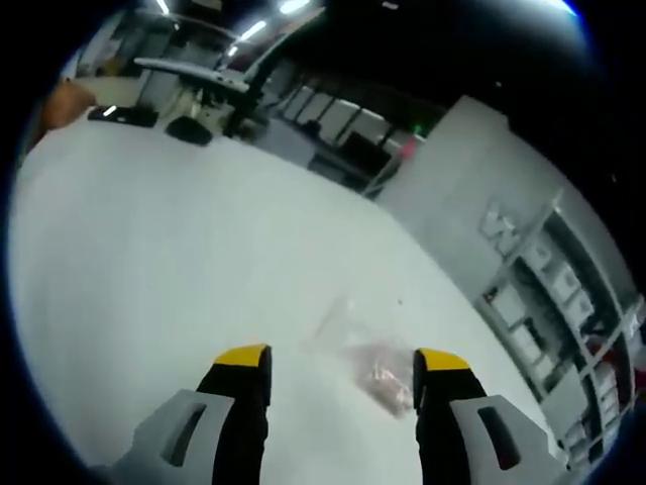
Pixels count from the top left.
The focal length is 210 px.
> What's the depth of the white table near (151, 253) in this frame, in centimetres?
11.9 cm.
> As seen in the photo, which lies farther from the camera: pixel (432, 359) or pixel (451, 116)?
Pixel (451, 116).
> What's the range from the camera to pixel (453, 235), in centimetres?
228.9 cm.
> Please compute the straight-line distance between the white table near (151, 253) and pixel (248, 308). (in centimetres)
9.1 cm.
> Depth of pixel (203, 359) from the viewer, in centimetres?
9.8 cm.
